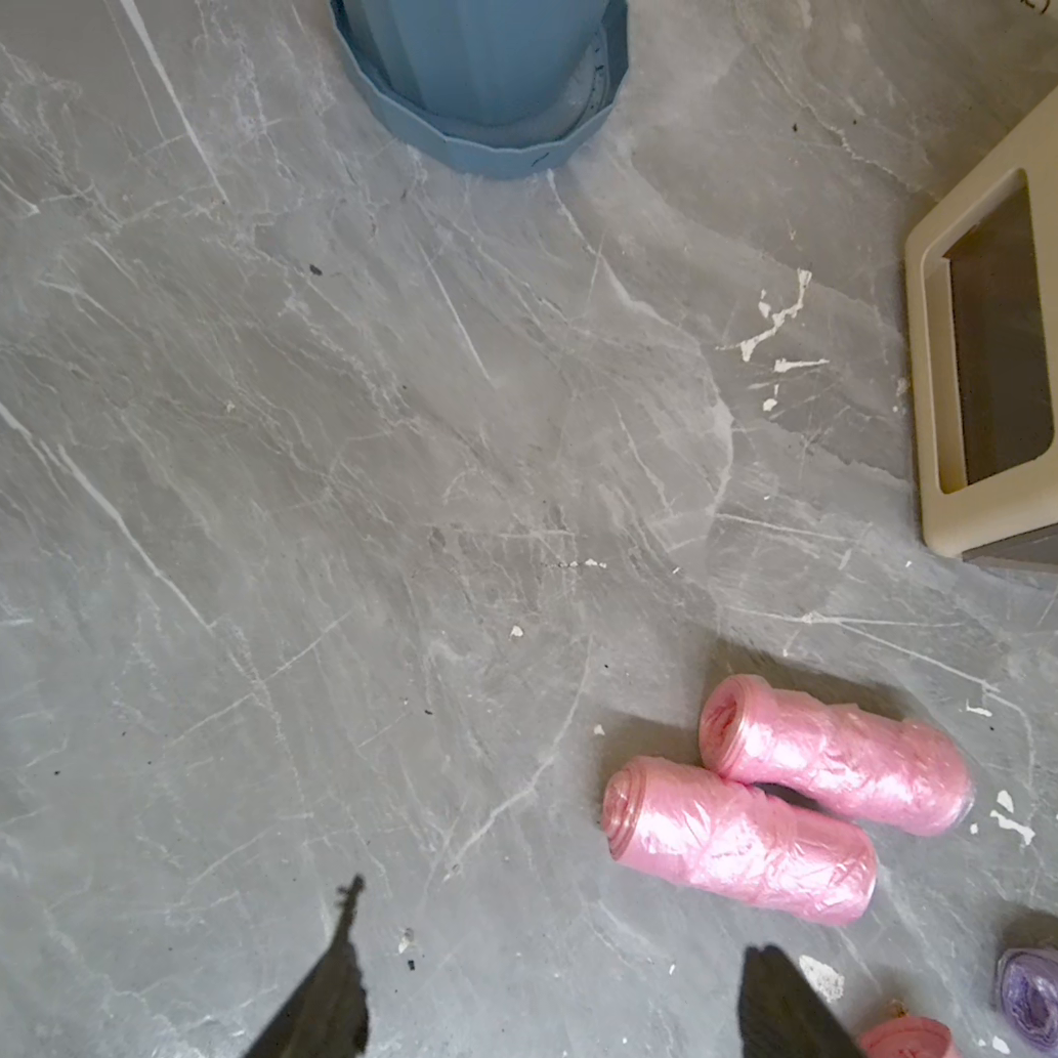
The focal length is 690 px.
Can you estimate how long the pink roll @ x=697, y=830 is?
10.4 centimetres
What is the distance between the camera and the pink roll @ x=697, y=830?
24.5 centimetres
